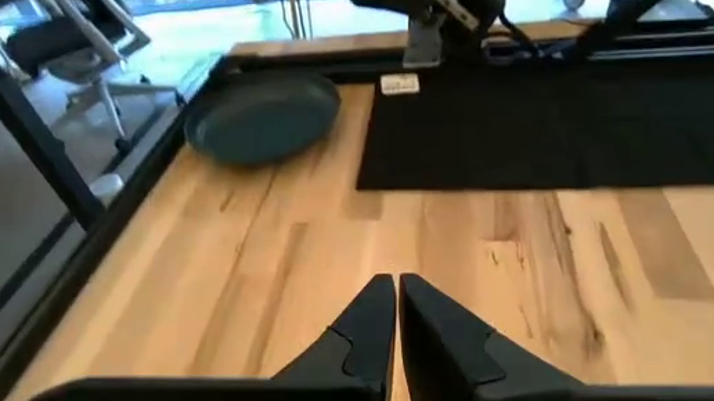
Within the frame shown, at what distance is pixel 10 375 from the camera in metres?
0.35

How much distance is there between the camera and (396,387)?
303 millimetres

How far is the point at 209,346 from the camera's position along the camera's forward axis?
34.9 cm

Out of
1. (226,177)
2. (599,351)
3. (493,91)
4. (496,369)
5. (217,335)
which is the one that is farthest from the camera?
(493,91)

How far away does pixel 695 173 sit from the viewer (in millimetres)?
430

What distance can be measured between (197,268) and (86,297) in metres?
0.10

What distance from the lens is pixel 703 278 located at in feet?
1.07

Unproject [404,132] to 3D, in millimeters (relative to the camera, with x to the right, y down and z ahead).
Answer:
(57, -81, 540)

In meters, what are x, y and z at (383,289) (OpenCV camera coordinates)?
(0.006, 0.019, 0.094)

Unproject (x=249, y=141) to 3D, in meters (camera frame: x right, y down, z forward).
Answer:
(-0.134, -0.073, 0.561)

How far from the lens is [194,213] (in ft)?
1.54

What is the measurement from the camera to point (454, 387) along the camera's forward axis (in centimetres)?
6.5

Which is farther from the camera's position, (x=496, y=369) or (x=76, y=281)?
(x=76, y=281)

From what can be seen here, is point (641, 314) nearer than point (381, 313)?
No

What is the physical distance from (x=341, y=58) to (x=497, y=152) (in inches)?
13.01

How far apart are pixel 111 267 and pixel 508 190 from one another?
39.3cm

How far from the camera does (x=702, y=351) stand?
28.9cm

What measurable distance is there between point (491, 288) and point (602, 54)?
1.461ft

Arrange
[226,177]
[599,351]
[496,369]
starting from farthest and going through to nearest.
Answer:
[226,177] > [599,351] > [496,369]

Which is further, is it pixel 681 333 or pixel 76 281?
pixel 76 281

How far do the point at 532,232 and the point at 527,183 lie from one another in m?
0.08

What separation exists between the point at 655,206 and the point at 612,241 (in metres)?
0.06

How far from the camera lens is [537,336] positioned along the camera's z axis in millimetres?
314
